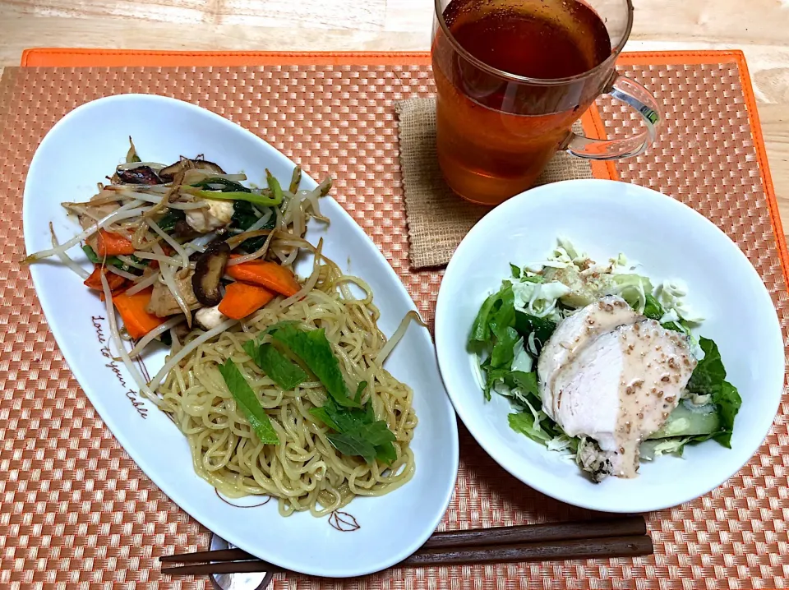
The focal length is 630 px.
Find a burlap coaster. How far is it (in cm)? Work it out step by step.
Pixel: (437, 196)
Opposite edges: (404, 191), (590, 173)
Span in pixels = sqrt((590 - 404)^2 + (191 - 173)^2) = 187 px
Real span ≈ 10.3 cm
Distance from the camera = focal length * real span / span in pixels = 630 * 10.3 / 187 = 34.7 cm
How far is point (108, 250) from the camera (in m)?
0.304
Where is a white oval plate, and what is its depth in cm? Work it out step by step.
Pixel: (151, 426)
Opposite edges: (62, 121), (401, 558)
Span in pixels = sqrt((401 - 62)^2 + (558 - 121)^2) = 553 px
Real span ≈ 25.9 cm
Distance from the camera = focal length * real span / span in pixels = 630 * 25.9 / 553 = 29.5 cm
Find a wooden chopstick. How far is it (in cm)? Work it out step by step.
Pixel: (468, 545)
Opposite edges: (163, 569), (648, 536)
Span in pixels = sqrt((648 - 163)^2 + (569 - 536)^2) = 486 px
Real span ≈ 22.2 cm
Distance from the camera = focal length * real span / span in pixels = 630 * 22.2 / 486 = 28.8 cm
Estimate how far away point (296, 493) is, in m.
0.287
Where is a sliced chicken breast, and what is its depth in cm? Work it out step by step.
Pixel: (612, 381)
Opposite edges: (599, 478), (619, 299)
Span in pixels = sqrt((619 - 599)^2 + (478 - 299)^2) = 180 px
Real span ≈ 7.3 cm
Distance from the camera = focal length * real span / span in pixels = 630 * 7.3 / 180 = 25.6 cm
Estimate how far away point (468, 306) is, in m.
0.289
